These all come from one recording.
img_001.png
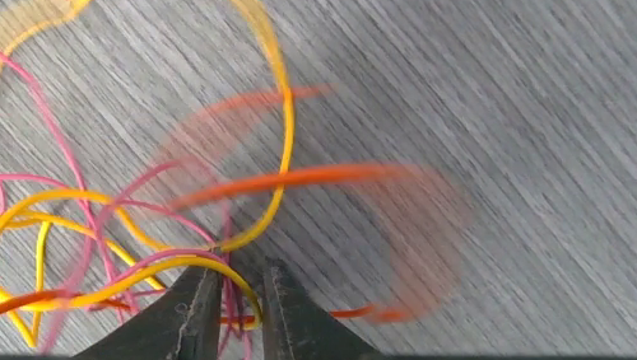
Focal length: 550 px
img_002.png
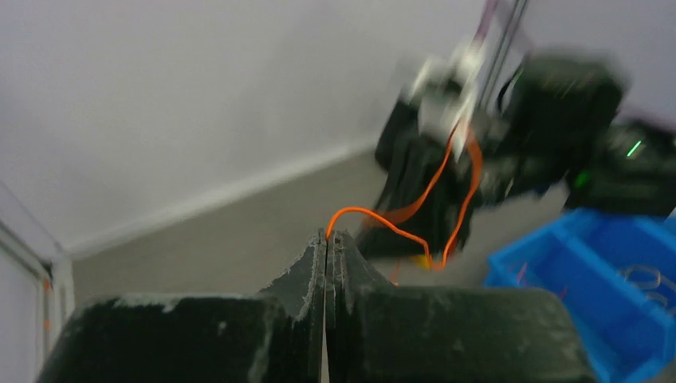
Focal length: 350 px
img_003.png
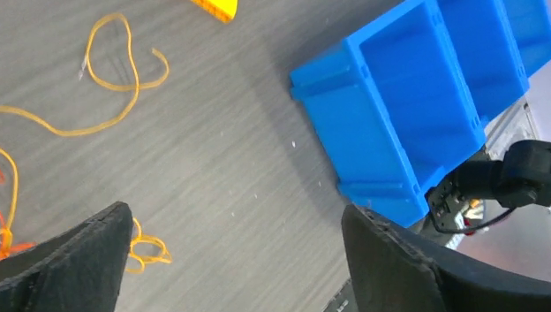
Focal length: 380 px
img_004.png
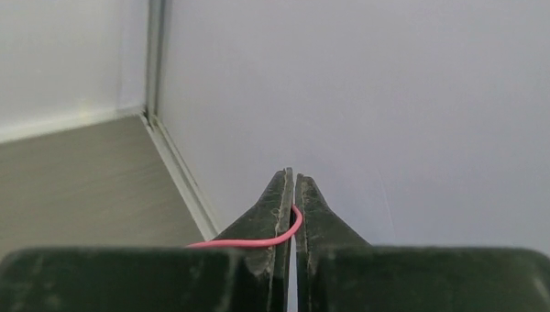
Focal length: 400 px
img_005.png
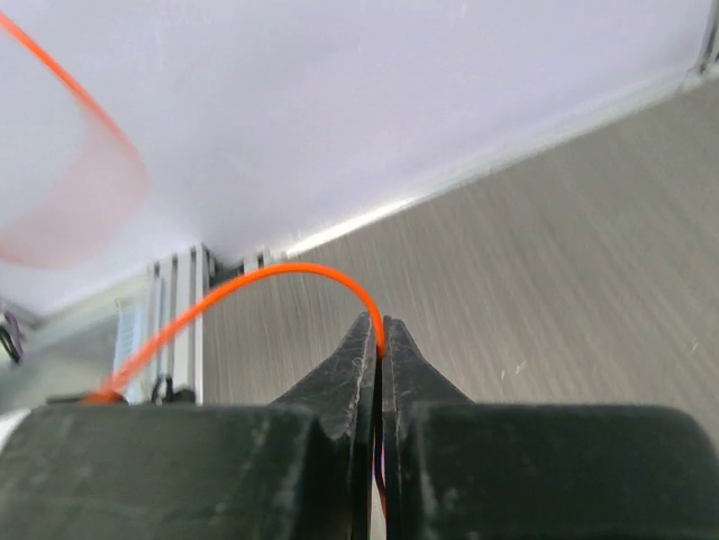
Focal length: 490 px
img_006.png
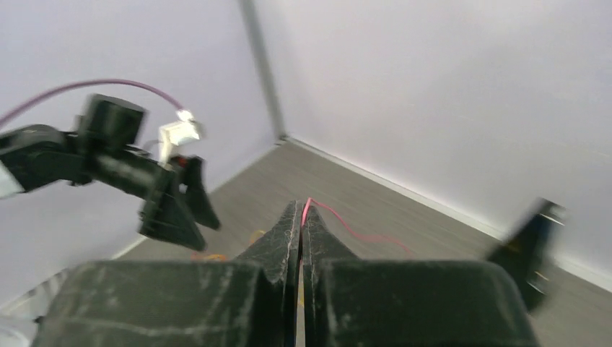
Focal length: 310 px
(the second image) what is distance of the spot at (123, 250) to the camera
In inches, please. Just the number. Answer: 26.3
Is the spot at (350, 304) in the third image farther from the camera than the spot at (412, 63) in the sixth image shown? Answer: no
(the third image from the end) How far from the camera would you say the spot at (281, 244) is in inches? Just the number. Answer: 3.4
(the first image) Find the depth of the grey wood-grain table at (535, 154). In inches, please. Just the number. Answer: 5.5
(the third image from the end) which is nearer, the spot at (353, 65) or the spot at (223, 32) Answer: spot at (353, 65)
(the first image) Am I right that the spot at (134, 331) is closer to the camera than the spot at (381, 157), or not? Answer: yes
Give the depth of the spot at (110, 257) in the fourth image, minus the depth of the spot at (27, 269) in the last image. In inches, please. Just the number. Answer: -27.2
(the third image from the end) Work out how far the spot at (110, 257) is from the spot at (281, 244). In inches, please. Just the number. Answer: 2.1
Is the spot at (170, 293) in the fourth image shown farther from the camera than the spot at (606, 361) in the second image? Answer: no
